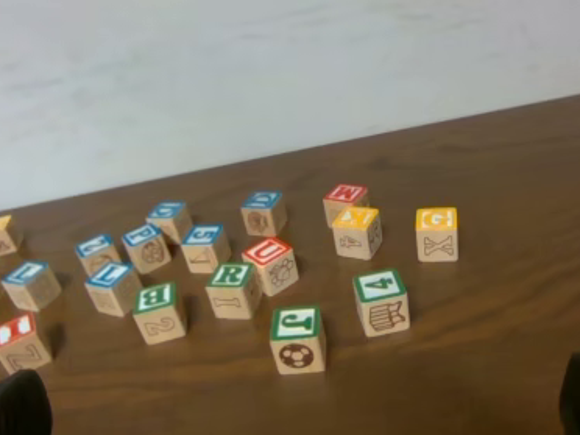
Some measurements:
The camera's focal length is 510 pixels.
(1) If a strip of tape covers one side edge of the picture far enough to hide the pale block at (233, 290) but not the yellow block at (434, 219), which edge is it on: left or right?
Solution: Left.
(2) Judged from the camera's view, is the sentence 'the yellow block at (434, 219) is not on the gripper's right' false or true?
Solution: False.
